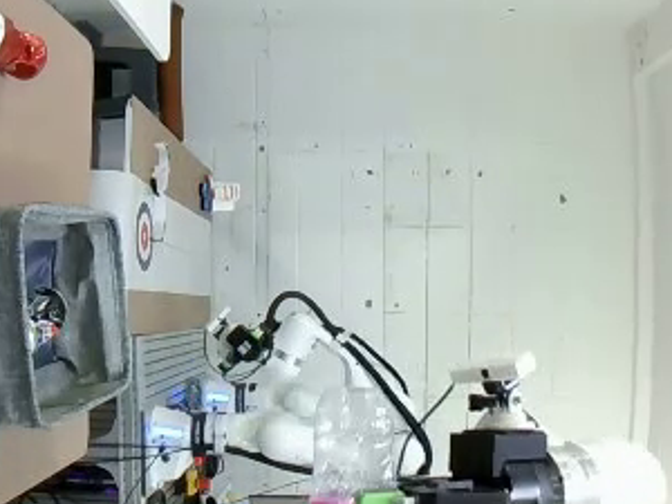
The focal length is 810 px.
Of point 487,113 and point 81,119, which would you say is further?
point 487,113

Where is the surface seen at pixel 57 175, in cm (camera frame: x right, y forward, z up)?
(-35.1, 98.9, 10.1)

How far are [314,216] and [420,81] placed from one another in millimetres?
804

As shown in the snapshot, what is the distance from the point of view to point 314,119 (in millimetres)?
3730

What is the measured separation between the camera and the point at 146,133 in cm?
215.9

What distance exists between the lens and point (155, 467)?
2.050m

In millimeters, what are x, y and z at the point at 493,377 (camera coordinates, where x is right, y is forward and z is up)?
(128, 641, -99)

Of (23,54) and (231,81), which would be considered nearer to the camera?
(23,54)

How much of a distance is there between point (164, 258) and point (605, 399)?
226.1 cm

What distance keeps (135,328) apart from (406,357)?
1866 mm

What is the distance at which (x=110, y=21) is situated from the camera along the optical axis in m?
1.407

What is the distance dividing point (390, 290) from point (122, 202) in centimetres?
190.8

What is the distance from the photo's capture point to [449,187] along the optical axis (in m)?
3.694

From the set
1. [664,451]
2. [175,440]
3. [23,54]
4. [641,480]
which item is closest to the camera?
[641,480]

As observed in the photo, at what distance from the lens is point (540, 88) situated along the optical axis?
12.292 ft

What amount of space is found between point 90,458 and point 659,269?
103.14 inches

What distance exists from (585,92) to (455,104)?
646mm

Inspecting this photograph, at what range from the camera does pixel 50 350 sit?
3.114 feet

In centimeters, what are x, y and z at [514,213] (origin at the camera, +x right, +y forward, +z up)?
(82.0, 368.4, 18.1)

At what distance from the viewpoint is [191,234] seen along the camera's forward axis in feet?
8.894

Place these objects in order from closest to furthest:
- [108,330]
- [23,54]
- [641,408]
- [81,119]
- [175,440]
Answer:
[23,54] < [108,330] < [81,119] < [175,440] < [641,408]

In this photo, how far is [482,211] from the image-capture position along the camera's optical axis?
145.04 inches

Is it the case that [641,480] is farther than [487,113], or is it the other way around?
[487,113]
